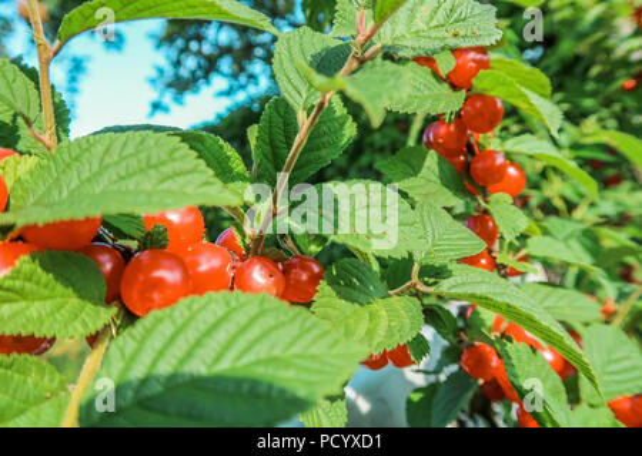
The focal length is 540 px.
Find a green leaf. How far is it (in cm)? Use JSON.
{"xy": [223, 364], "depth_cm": 8.8}
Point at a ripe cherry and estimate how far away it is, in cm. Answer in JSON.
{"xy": [63, 234], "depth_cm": 10.0}
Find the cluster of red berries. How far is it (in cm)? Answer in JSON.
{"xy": [390, 356], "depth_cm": 15.9}
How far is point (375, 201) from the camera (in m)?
0.12
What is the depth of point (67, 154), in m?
0.10
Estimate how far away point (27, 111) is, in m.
0.12
